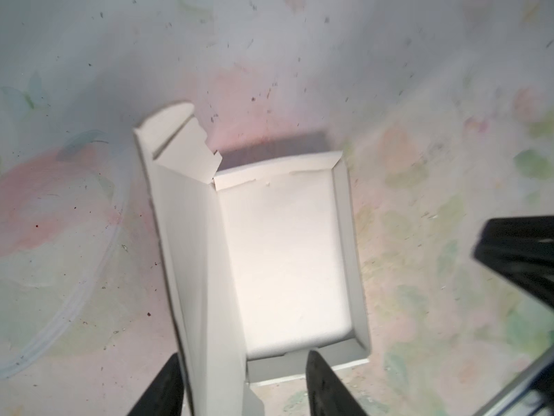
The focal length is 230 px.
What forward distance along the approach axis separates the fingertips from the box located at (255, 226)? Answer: 169 millimetres
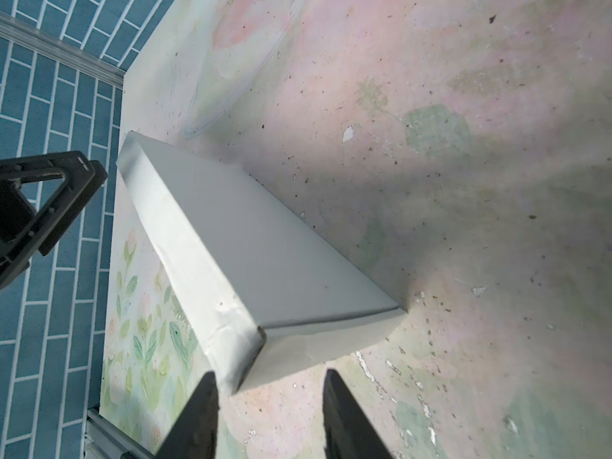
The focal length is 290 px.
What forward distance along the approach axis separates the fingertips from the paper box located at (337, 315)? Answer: 41 millimetres
